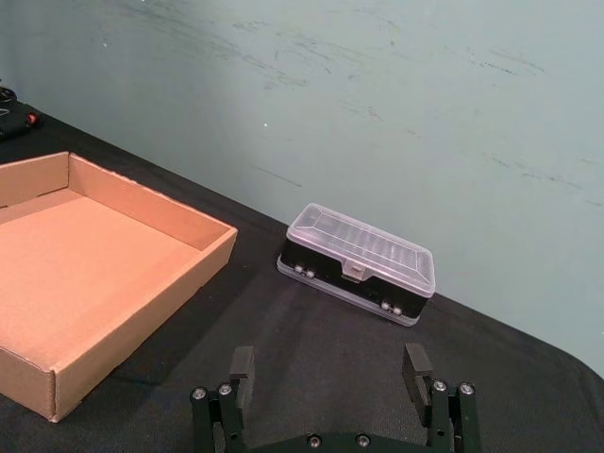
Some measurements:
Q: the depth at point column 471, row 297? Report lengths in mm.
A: 713 mm
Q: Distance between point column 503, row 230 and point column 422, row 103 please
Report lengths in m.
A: 0.264 m
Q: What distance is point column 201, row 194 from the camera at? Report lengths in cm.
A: 47.7 cm
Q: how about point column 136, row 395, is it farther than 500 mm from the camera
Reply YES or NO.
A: NO
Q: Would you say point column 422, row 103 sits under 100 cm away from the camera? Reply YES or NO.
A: YES
